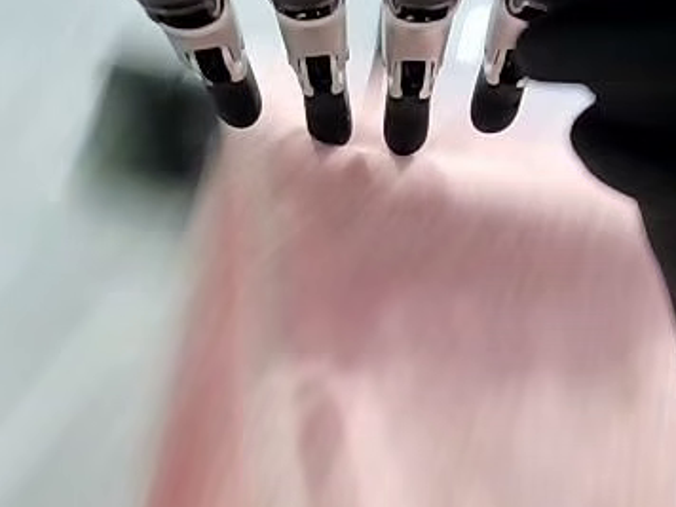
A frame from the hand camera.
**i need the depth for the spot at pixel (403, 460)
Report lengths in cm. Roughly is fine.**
19 centimeters

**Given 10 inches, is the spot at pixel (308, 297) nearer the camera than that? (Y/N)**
Y

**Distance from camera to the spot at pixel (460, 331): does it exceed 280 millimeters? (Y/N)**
N

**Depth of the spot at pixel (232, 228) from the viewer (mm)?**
211 millimeters

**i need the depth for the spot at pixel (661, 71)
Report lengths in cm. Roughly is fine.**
5 centimeters

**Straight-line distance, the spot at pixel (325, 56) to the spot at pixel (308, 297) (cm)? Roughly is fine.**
8 centimeters

